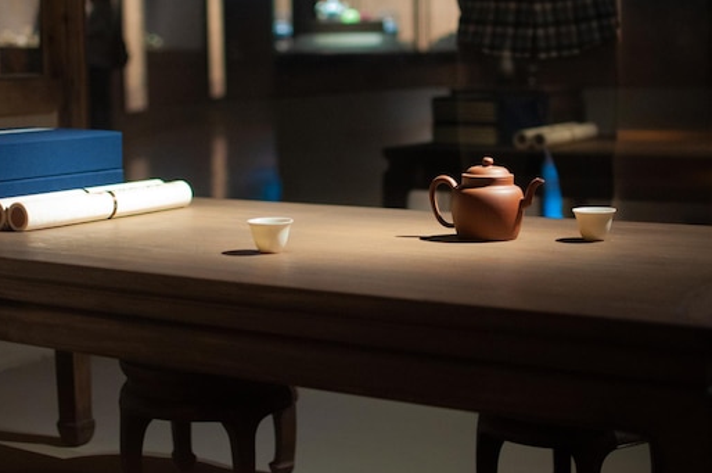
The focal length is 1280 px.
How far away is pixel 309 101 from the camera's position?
408 cm

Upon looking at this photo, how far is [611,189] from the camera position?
3.45 m

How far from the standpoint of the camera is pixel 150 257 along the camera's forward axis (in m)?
1.89

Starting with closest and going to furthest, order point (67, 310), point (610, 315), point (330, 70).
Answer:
point (610, 315) < point (67, 310) < point (330, 70)

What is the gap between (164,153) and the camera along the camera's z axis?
440 cm

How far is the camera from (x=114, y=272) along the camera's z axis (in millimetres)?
1782

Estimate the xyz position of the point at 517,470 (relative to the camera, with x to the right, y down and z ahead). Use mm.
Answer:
(354, 514, 2810)

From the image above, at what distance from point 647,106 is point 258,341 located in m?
2.04

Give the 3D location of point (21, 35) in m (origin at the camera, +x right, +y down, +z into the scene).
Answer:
(-0.96, -0.58, 3.64)

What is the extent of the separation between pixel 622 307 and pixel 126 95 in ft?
10.2

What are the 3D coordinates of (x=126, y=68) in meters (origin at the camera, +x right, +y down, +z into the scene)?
(-0.77, -0.57, 4.30)

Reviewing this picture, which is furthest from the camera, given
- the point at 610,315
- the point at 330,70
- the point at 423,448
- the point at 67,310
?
the point at 330,70

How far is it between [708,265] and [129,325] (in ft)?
2.67

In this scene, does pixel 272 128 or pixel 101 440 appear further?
pixel 272 128

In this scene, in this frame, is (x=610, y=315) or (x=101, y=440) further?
(x=101, y=440)

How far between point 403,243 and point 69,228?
61 centimetres

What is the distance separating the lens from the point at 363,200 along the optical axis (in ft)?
13.4

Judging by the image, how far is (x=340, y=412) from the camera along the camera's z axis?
10.8 ft

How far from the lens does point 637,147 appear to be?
3379 millimetres

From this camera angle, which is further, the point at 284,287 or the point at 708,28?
the point at 708,28

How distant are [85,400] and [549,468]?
112cm

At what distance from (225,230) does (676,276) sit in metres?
0.83

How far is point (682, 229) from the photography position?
2.15 m
